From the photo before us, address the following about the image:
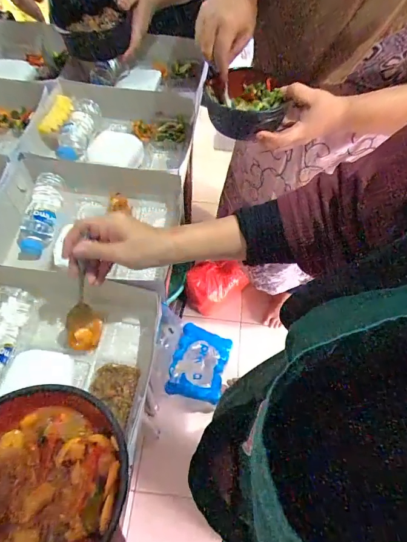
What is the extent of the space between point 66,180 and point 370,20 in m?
0.526

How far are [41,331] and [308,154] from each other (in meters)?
0.580

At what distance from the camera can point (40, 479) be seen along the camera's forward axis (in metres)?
0.267

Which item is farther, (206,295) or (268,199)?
(206,295)

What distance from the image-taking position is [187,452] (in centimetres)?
109.7

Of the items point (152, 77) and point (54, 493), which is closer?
point (54, 493)

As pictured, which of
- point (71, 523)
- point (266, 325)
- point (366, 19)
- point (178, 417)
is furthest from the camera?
point (266, 325)

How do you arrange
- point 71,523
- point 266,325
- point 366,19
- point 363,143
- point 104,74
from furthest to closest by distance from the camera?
1. point 266,325
2. point 104,74
3. point 363,143
4. point 366,19
5. point 71,523

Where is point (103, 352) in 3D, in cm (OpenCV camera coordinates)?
(-13.4, 10.9, 45.5)

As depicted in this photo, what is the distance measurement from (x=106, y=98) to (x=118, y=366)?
52.4cm

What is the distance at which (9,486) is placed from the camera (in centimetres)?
26.4

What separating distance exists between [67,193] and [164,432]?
2.711ft

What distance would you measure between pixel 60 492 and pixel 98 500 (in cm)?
3.1

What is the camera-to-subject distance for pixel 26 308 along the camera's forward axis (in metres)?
0.485

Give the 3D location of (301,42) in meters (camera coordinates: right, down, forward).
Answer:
(0.157, -0.366, 0.547)

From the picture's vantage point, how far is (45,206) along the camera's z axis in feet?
1.919

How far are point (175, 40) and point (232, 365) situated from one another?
3.409 feet

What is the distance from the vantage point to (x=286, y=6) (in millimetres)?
517

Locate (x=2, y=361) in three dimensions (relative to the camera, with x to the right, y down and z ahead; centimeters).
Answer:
(-25.4, 11.5, 43.3)

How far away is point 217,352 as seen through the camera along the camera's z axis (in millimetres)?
1141

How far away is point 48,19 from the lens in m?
0.718

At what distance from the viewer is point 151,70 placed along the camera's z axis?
2.405 feet
